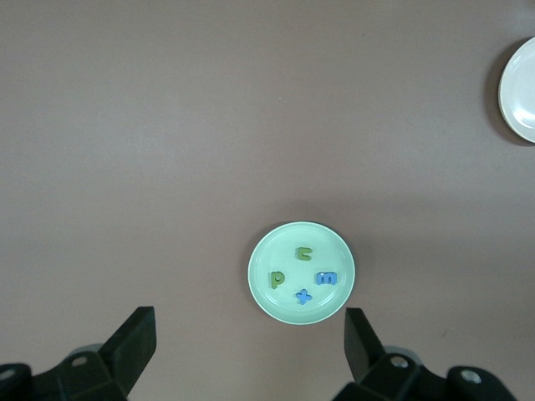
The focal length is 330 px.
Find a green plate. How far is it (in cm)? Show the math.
Pixel: (302, 265)
Opposite edges: (248, 273), (354, 273)
Span in the image = 354 - 248 = 106 px
Physical span ~ 20.0 cm
Distance from the camera = focal length * physical span / span in the image = 330 * 20.0 / 106 = 62.3 cm
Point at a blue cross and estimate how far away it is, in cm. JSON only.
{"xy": [303, 296], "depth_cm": 62.2}
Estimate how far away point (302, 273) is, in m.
0.624
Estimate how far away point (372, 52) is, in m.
0.587
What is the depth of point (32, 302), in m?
0.624
